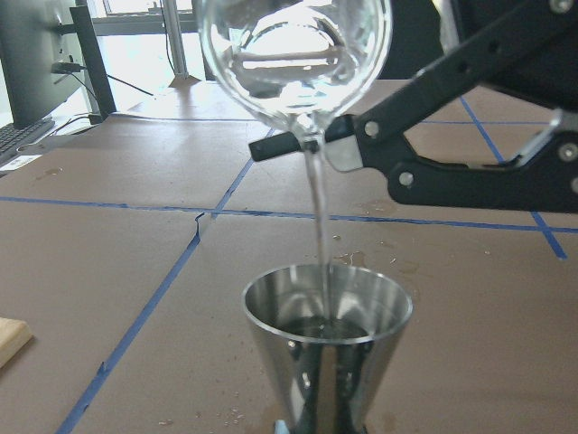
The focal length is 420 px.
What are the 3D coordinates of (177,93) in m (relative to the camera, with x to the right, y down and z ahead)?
(-0.309, -0.346, 1.158)

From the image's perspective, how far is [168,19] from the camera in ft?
3.834

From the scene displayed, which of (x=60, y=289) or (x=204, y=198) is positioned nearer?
(x=60, y=289)

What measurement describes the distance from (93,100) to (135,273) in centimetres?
85.7

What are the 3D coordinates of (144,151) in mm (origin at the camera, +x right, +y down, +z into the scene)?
(-267, -125, 772)

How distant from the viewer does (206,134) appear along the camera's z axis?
844mm

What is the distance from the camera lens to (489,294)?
1.289 ft

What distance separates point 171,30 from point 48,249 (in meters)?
0.893

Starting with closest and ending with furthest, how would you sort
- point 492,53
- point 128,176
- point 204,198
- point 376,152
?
1. point 492,53
2. point 376,152
3. point 204,198
4. point 128,176

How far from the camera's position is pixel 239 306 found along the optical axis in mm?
395

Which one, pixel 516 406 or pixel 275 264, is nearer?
pixel 516 406

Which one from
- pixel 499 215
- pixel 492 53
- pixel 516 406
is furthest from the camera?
pixel 499 215

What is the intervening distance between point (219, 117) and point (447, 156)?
1.650ft

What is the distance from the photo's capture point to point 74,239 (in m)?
0.513

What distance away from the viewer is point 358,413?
0.596 ft

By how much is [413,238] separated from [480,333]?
0.149 meters

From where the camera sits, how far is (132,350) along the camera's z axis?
35.3cm

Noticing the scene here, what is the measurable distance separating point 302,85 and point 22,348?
361mm

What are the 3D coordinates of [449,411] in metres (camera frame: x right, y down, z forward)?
(0.111, 0.133, 0.290)

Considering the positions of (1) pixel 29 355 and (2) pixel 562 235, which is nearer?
(1) pixel 29 355

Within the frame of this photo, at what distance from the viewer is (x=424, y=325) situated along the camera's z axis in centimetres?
36.2

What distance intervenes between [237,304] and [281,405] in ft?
0.714

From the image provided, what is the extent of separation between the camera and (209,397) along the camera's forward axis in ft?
1.018
